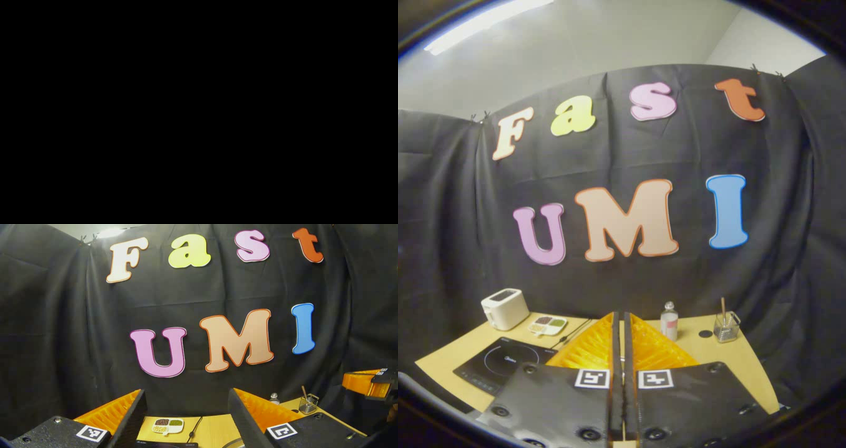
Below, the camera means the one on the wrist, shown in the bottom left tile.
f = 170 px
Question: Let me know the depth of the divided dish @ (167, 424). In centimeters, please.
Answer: 77.4cm

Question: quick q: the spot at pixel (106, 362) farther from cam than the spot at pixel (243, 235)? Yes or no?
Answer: Yes

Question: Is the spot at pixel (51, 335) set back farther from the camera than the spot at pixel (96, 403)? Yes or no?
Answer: No

